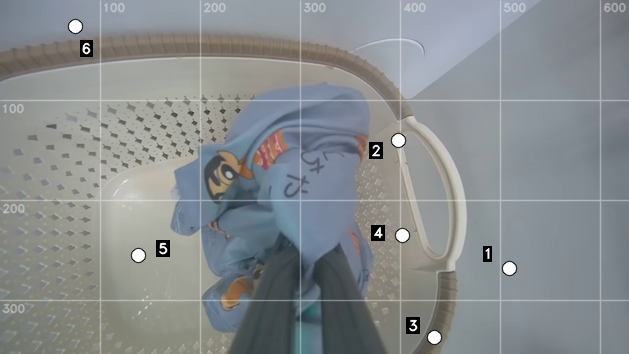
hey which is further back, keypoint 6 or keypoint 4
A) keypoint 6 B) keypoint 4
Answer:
B
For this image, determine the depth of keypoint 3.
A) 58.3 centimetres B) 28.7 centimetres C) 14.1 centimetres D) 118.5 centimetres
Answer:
C
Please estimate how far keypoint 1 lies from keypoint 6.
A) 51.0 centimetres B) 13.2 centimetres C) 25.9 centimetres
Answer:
A
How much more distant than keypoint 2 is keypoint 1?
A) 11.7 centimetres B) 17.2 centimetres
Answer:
B
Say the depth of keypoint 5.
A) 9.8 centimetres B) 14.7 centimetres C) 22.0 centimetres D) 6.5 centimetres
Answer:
C
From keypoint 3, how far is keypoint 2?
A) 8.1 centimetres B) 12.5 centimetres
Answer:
B
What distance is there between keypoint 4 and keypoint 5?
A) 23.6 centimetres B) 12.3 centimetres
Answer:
A
